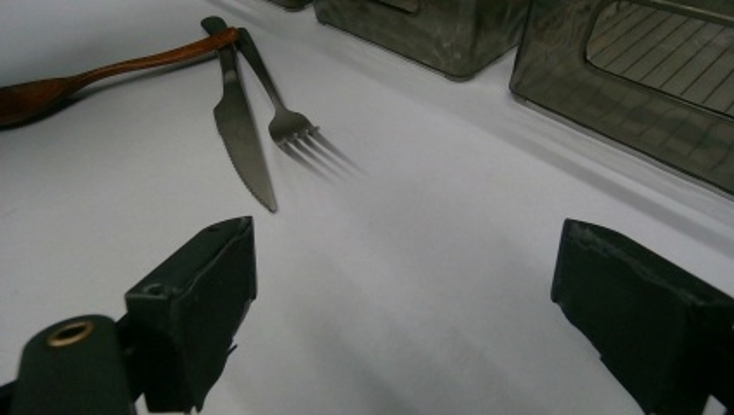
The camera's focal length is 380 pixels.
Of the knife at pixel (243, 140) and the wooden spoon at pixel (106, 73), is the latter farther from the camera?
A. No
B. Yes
B.
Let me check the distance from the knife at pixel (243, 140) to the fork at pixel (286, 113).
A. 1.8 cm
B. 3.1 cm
B.
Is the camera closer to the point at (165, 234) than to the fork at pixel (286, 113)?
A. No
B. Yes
B.
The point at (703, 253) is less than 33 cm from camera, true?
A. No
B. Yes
B.
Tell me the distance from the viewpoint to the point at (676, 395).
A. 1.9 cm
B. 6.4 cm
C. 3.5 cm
B.
